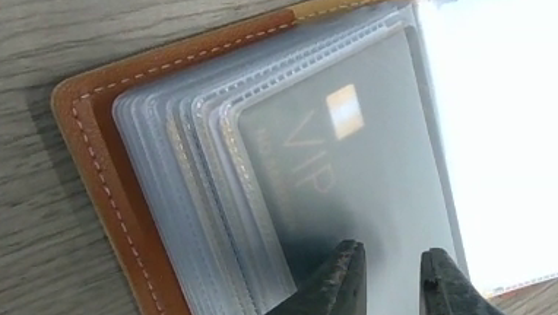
1. which one is more distant the surface at <196, 126> or the surface at <273, 35>
The surface at <273, 35>
2. What distance separates the surface at <15, 158> from the camera?
0.136 meters
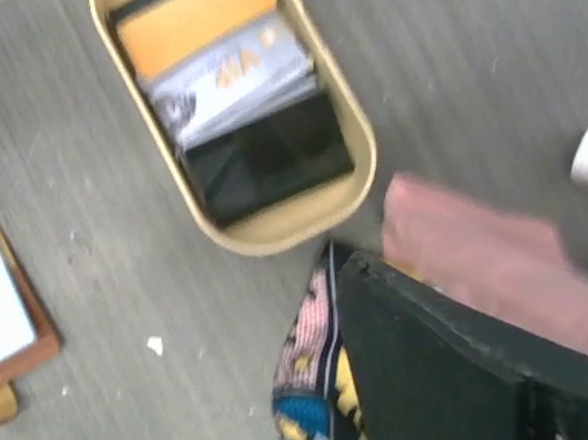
3. which one is more distant the surface at <415, 60> or the surface at <378, 379>
The surface at <415, 60>
4. What distance separates the surface at <370, 31> from the camera?
0.398 meters
